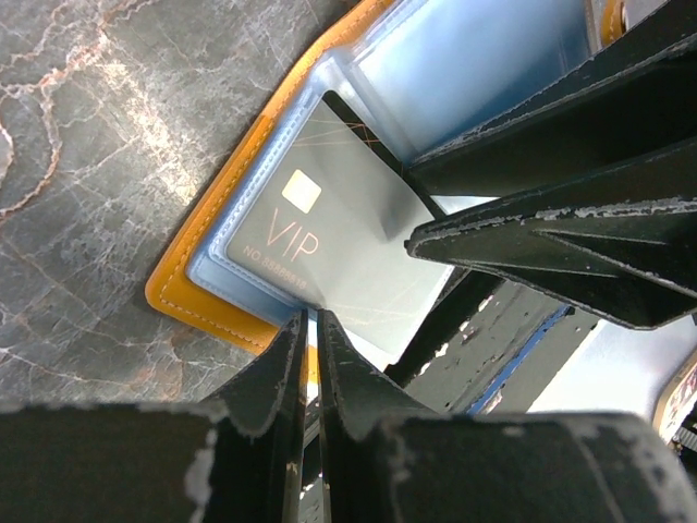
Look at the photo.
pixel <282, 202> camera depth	12.8 cm
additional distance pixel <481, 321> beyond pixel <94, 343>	12.2 cm
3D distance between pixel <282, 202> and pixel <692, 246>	11.6 cm
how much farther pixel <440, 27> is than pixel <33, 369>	2.6 cm
